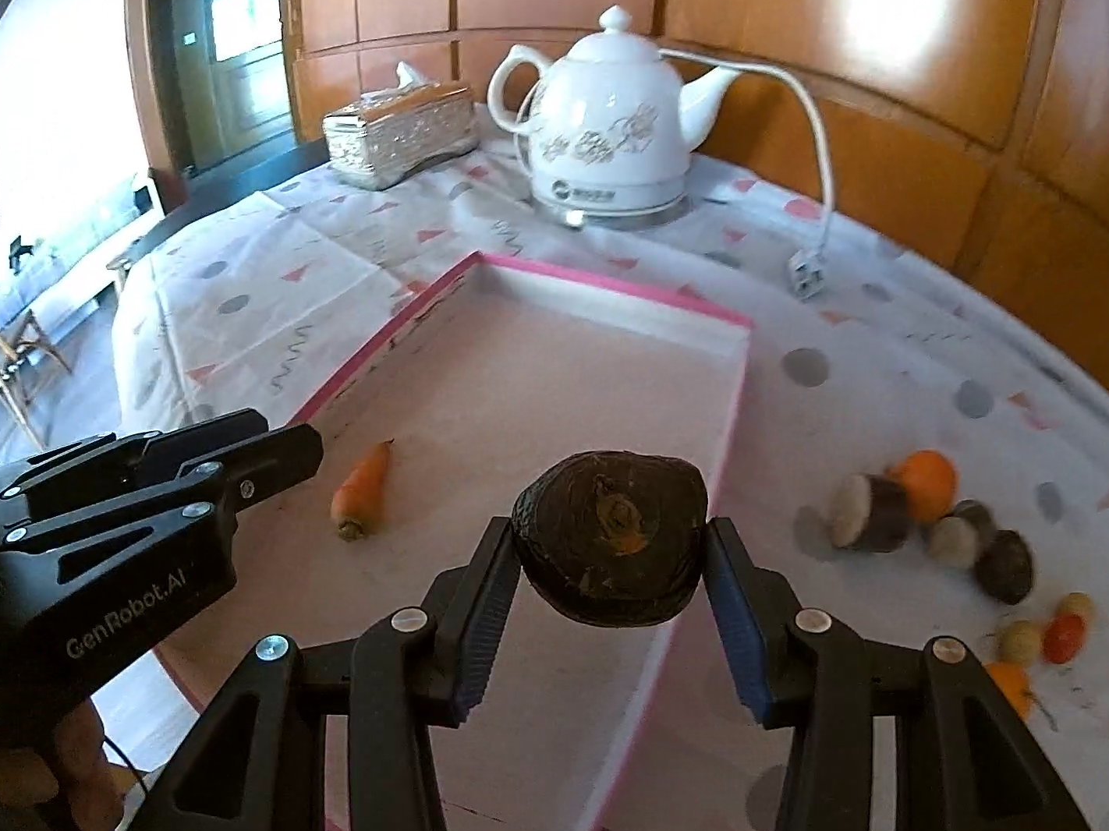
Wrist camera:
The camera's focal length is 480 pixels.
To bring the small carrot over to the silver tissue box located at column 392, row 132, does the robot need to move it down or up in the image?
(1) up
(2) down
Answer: 1
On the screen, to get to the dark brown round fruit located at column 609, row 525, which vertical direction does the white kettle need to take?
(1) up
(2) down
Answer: 2
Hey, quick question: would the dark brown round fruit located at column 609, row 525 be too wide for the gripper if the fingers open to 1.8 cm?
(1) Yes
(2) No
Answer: 1
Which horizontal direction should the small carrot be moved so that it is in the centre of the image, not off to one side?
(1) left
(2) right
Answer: 2
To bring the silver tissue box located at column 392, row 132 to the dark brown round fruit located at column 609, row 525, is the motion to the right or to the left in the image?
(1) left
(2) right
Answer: 2
